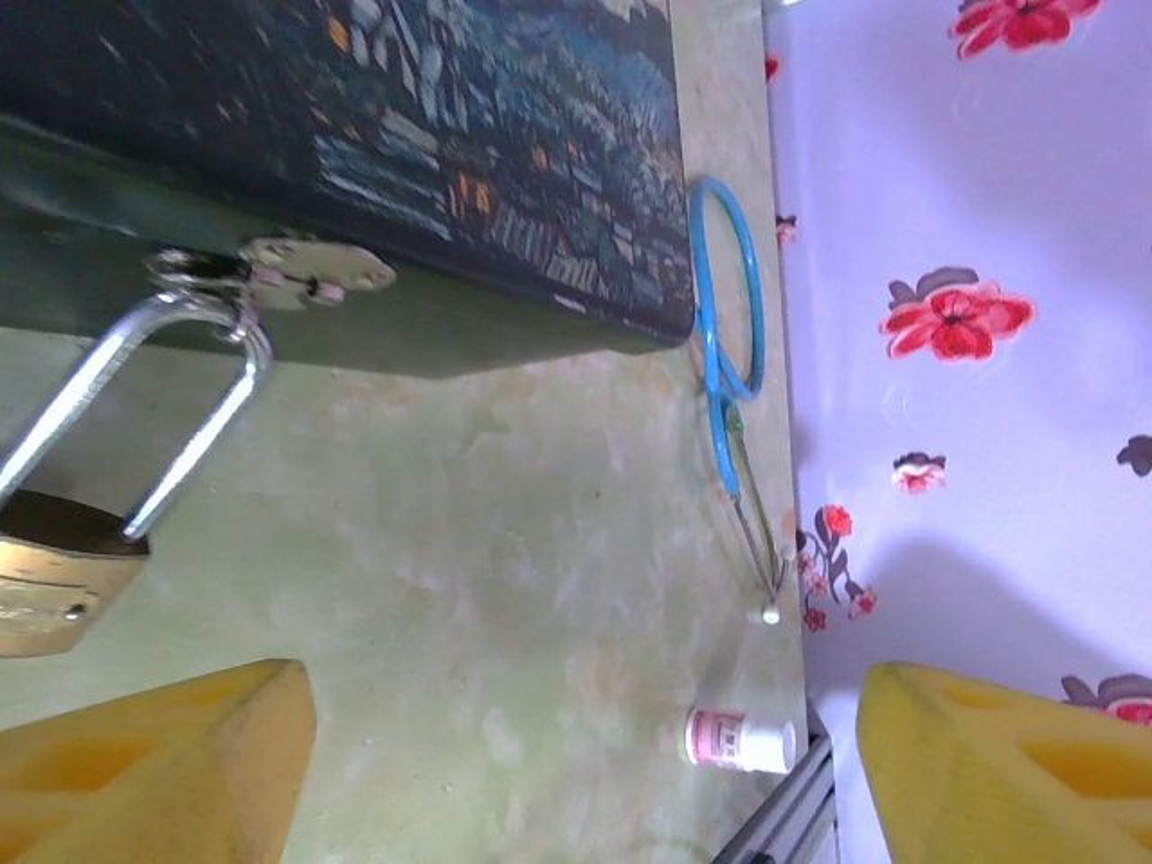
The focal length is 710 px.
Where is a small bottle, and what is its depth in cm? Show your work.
Position in the image: (737, 740)
Opposite edges: (685, 734), (796, 750)
Size in pixels = √((796 - 685)² + (750 - 734)²) = 112 px
Actual size ≈ 5.6 cm
Depth = focal length × actual size / size in pixels = 710 × 5.6 / 112 = 35.5 cm
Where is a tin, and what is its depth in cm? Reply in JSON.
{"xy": [450, 144], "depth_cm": 11.1}
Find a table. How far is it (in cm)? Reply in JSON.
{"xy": [540, 539], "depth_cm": 27.4}
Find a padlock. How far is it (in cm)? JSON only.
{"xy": [44, 571], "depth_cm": 11.2}
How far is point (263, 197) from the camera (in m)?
0.08
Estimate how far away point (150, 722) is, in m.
0.07
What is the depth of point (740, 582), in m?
0.47
